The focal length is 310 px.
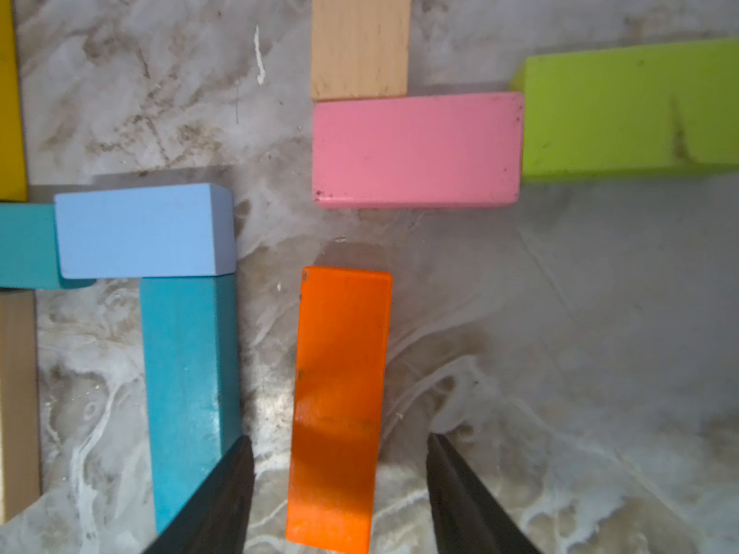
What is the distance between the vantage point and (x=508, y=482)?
0.114 meters

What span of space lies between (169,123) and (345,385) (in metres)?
0.110

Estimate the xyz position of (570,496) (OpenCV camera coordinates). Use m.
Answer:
(0.068, 0.070, 0.113)

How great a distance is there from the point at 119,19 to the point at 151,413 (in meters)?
0.137

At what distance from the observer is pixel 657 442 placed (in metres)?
0.110

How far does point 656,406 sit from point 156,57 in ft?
0.676

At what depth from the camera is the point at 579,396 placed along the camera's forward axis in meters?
0.110

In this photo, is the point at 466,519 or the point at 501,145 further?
the point at 501,145

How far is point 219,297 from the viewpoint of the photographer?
102mm

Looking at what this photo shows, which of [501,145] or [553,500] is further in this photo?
[553,500]

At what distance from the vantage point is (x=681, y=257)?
4.14 inches

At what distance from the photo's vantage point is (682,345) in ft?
0.352

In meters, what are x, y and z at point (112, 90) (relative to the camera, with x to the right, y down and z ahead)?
(-0.098, -0.067, 0.110)

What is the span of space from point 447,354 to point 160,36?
150mm

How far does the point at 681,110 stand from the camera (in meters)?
0.090

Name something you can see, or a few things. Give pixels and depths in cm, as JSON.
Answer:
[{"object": "green block", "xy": [649, 107], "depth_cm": 9.0}, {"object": "orange block", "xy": [339, 383], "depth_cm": 10.0}, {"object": "pink block", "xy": [415, 151], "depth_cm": 9.3}]

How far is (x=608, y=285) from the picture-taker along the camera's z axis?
10.7 cm

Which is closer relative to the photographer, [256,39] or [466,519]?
[466,519]
